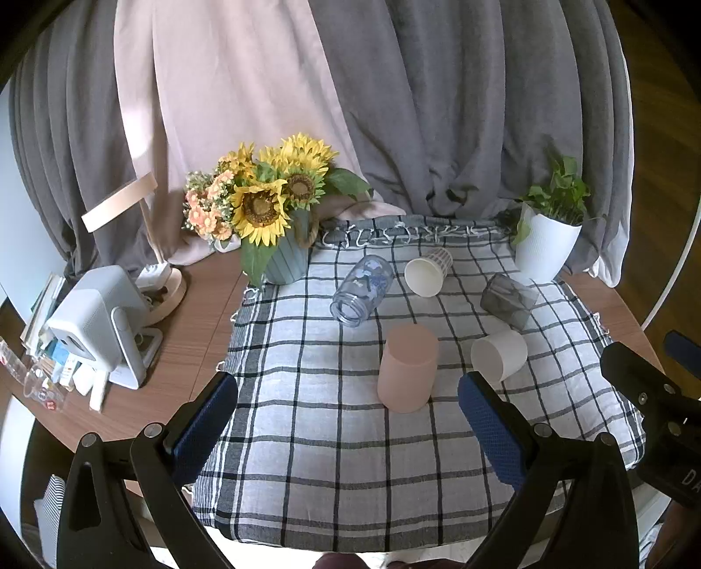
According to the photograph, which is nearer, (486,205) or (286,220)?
(286,220)

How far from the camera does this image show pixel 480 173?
468mm

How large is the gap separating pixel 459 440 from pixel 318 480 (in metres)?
0.18

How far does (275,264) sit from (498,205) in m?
0.56

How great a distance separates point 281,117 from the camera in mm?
447

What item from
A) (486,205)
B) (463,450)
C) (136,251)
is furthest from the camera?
(136,251)

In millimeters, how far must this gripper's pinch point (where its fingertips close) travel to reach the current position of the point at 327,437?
225

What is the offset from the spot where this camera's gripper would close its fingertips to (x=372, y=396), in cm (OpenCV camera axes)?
(3.4, 9.9, 21.3)

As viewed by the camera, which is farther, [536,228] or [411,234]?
[411,234]

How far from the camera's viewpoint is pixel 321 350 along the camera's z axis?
405 millimetres

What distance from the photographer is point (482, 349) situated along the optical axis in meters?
0.33

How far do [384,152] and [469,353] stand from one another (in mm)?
443

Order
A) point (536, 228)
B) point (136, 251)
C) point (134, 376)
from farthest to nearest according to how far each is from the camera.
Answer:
1. point (136, 251)
2. point (536, 228)
3. point (134, 376)

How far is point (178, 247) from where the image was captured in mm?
640

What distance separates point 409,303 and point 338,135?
0.38m

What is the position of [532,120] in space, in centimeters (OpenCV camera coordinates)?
(39.2, -37.5, 37.6)

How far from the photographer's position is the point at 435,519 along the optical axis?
0.21 metres

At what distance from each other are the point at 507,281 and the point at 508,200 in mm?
323

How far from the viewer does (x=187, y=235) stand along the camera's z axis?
0.66 meters

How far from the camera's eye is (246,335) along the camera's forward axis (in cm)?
43.7

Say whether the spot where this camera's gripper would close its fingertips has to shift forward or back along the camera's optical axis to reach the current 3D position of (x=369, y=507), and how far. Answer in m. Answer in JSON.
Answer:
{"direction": "forward", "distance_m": 0.103}

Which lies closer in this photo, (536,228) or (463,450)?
(463,450)

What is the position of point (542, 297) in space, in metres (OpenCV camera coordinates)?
(0.397, 0.000, 0.444)

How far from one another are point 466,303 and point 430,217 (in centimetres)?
25.7

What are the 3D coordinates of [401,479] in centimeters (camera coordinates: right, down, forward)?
(6.3, 21.2, 25.6)

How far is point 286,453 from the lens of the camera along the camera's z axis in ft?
0.95

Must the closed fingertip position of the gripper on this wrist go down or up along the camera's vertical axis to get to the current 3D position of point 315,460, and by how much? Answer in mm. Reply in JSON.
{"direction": "down", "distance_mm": 164}
